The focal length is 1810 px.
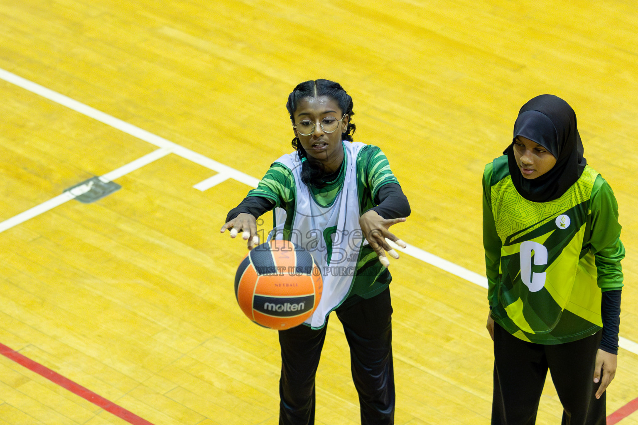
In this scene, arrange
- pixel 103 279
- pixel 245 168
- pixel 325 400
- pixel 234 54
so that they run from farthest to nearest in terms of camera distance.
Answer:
1. pixel 234 54
2. pixel 245 168
3. pixel 103 279
4. pixel 325 400

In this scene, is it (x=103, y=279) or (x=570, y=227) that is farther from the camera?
(x=103, y=279)

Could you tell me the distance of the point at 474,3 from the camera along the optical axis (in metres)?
23.9

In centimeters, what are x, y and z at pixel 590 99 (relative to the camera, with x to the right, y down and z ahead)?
(295, -123, 1969)

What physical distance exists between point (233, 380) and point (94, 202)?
4410mm

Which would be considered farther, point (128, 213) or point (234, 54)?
point (234, 54)

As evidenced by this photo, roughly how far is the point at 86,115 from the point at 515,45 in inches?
221

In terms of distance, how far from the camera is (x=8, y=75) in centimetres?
2064

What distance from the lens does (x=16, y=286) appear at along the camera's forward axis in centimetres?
1430

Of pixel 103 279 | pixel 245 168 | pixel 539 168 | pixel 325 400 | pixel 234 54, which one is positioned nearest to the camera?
pixel 539 168

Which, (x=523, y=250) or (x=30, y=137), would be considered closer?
(x=523, y=250)

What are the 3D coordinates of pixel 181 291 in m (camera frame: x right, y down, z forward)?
(-1.09, 0.63, 14.34)

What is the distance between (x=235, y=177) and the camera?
56.4 feet

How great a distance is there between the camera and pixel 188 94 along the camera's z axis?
1989cm

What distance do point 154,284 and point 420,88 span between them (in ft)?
21.5

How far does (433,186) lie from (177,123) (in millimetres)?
3290

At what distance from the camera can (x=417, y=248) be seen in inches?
603

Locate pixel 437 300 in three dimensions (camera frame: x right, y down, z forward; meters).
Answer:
(0.92, 0.68, 14.11)

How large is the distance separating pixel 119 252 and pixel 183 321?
1713 mm

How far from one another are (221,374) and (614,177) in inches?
230

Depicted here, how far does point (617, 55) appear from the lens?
2145 centimetres

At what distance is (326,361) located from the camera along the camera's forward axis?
12930mm

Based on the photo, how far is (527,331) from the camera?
881 centimetres
